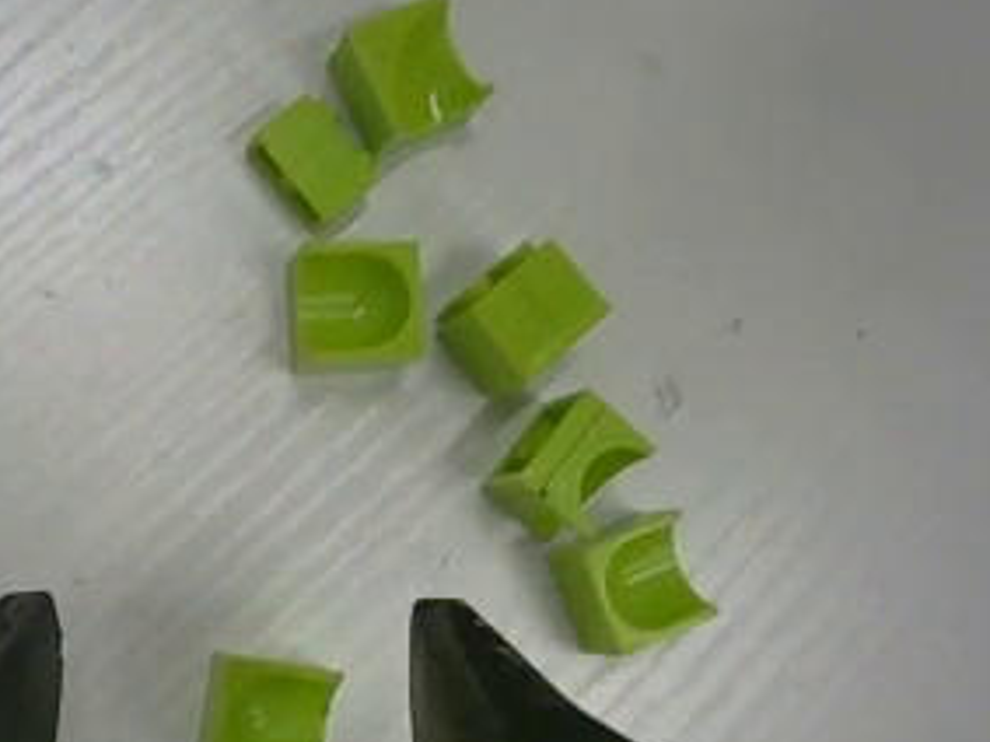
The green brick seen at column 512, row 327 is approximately 15 millimeters in width.
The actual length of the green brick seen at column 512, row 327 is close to 21 millimeters.
